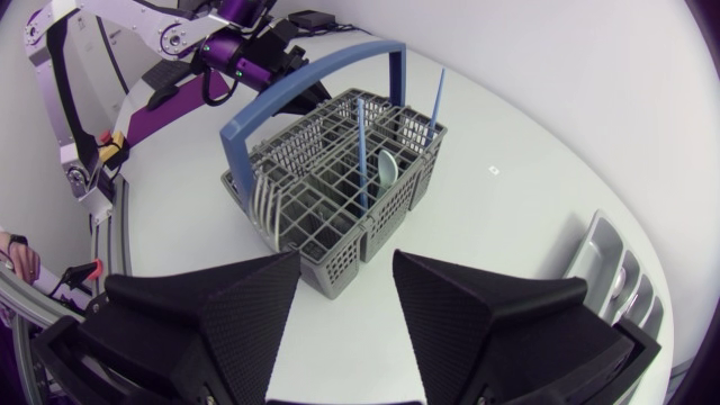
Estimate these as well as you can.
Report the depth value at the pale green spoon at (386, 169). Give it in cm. 22.0
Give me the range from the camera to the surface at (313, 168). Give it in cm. 23.9
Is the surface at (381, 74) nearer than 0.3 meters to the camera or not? nope
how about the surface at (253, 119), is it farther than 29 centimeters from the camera nope
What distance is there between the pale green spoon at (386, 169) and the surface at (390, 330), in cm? 17.8
